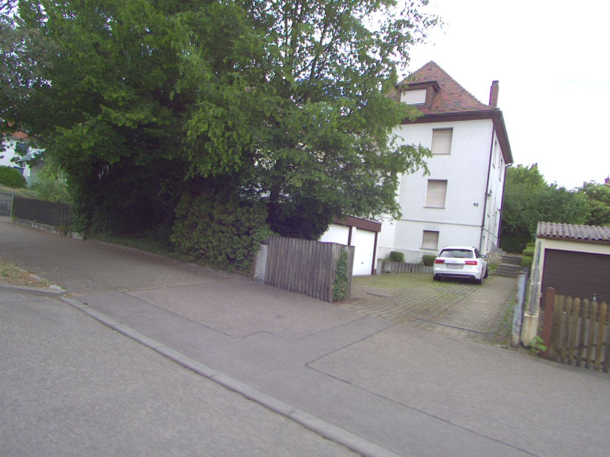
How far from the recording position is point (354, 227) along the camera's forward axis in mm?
16566

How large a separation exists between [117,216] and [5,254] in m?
5.10

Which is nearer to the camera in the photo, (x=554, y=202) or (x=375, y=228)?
(x=375, y=228)

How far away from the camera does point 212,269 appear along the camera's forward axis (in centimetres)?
986

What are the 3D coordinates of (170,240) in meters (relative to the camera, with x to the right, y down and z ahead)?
(-4.30, 0.39, 12.20)

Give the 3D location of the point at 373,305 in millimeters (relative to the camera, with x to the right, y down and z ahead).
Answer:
(1542, 1686, 8390)

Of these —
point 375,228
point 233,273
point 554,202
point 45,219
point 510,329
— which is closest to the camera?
point 510,329

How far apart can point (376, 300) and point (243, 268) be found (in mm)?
3369

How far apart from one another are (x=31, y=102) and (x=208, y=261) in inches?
215

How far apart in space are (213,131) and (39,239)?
326 inches

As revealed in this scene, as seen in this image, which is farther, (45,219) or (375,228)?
(375,228)

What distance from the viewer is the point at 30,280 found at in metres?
6.51

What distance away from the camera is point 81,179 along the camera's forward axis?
12.3m

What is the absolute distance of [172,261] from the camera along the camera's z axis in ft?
34.7

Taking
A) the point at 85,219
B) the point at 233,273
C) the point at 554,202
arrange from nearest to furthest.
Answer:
the point at 233,273 → the point at 85,219 → the point at 554,202

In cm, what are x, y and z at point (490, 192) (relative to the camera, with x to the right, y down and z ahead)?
(1070, -200, 2145)

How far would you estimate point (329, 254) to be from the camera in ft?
26.2

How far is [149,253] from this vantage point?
11.4 m

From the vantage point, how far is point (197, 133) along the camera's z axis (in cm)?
824

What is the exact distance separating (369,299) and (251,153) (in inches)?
175

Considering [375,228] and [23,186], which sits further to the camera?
[23,186]

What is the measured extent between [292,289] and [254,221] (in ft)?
6.25

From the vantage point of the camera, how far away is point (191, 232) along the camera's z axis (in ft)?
34.2
